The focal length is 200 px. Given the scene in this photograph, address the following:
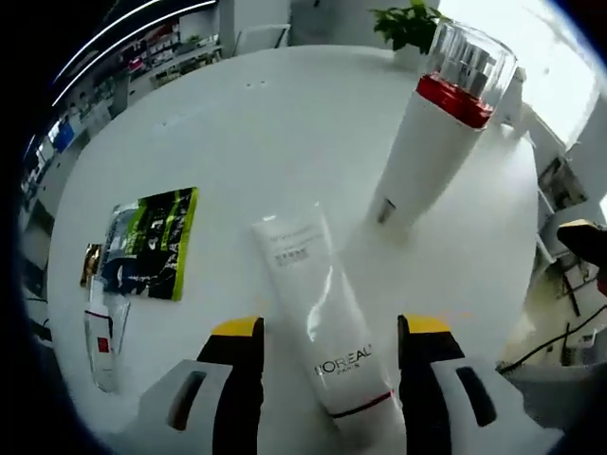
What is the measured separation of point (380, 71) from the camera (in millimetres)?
466

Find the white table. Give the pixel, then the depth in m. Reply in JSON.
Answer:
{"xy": [246, 123], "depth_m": 0.245}

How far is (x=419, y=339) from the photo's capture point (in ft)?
0.241

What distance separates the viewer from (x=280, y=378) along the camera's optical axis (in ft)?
0.359

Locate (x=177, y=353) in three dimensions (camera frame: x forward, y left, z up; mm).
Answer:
(106, 116, -95)

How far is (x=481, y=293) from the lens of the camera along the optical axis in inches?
5.75

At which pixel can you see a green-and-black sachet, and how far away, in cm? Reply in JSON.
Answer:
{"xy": [152, 242], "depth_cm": 14.5}

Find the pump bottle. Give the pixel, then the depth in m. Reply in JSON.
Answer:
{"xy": [432, 133], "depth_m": 0.078}

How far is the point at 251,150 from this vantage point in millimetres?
215

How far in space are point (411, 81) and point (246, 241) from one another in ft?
2.146

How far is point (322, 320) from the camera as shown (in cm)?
13.3

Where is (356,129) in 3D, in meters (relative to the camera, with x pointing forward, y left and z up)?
(0.250, -0.045, 0.144)

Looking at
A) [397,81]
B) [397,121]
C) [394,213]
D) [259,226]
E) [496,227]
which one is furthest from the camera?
[397,81]

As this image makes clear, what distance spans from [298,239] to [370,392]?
0.436 ft

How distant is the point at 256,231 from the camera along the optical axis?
0.163 meters

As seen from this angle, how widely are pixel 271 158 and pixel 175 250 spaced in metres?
0.140

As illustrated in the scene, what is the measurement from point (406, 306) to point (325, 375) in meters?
0.080

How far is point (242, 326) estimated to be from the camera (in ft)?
0.302

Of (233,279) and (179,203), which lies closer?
(233,279)

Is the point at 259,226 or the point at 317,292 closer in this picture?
the point at 317,292
